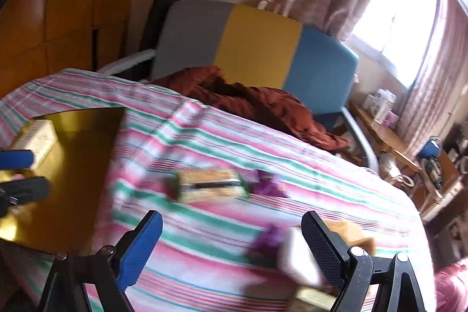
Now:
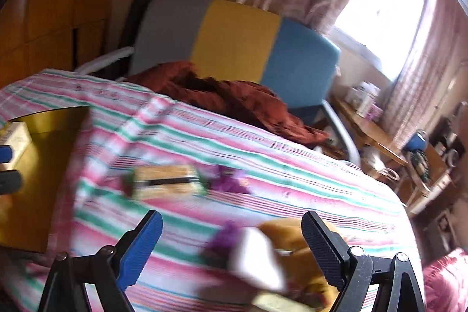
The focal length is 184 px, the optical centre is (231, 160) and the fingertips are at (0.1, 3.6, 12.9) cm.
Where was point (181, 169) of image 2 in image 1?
[223, 173]
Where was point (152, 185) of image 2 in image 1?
[198, 188]
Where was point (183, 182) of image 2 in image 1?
[227, 185]
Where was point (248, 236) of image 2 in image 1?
[293, 236]
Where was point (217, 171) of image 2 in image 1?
[256, 176]
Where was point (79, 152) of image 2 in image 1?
[114, 153]
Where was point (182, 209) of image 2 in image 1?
[227, 212]
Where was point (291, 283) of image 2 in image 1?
[324, 279]
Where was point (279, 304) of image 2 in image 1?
[318, 298]
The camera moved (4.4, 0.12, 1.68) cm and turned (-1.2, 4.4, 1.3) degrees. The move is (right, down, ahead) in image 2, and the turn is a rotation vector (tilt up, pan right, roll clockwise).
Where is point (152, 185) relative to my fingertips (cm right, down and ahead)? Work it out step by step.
Match in image 1: (198, 188)
Lens distortion: too large to triangulate
Estimated depth ≈ 23.9 cm
Right of the camera ≈ -11.0 cm
Down from the camera ≈ 3.5 cm
Offset = (right, down, depth) - fingertips = (-11.0, 3.5, 23.9) - (0.1, 3.6, 12.9) = (-11.1, -0.1, 11.0) cm
If I closed now, would that point be between the fingertips? no
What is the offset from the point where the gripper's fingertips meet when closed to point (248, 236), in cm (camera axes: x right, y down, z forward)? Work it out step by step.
Match in image 1: (293, 236)
Lens distortion: too large to triangulate
Estimated depth ≈ 19.3 cm
Right of the camera ≈ 1.8 cm
Down from the camera ≈ 8.6 cm
Offset = (right, down, depth) - fingertips = (1.8, 8.6, 19.3) - (0.1, 3.6, 12.9) = (1.7, 5.0, 6.4) cm
If I closed now, would that point be between the fingertips? no
